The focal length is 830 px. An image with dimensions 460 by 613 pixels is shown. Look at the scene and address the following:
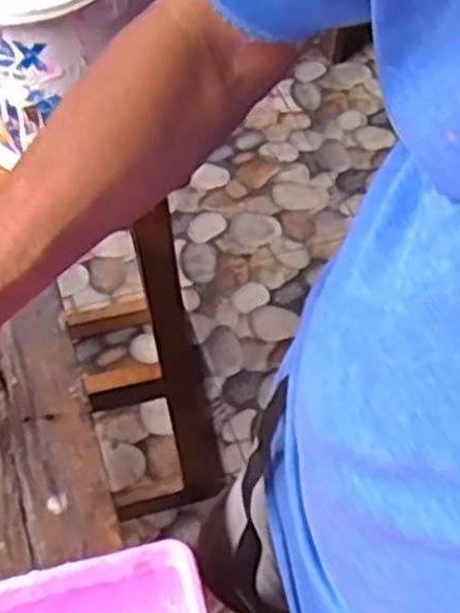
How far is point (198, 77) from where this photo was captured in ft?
1.246

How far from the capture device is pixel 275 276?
1.670 m

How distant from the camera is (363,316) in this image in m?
0.338

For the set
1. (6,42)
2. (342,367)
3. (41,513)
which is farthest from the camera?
(6,42)

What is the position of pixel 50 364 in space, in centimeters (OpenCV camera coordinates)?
(-14.1, 4.5, 66.1)

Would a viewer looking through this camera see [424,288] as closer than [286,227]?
Yes

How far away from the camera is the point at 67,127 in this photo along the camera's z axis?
37.6 centimetres

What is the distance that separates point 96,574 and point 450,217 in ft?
1.018

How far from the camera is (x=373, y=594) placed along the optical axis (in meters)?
0.334

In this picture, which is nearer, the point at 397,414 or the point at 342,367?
the point at 397,414

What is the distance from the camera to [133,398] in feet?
3.647

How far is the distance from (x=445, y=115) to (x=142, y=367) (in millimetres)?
1298

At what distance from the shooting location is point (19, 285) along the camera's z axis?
36.9cm

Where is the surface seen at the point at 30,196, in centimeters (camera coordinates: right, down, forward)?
(-9.0, -5.0, 37.1)

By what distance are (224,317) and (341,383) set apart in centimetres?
126.9

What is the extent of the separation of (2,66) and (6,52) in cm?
1.6

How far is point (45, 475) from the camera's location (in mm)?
606

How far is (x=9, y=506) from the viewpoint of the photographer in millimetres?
590

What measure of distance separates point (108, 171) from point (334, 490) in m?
0.169

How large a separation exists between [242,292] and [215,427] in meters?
0.298

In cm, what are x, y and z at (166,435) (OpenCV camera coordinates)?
(-10.7, 21.6, 143.0)

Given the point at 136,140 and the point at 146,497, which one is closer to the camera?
the point at 136,140

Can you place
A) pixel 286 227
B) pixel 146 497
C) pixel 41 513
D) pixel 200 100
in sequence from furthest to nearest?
pixel 286 227
pixel 146 497
pixel 41 513
pixel 200 100
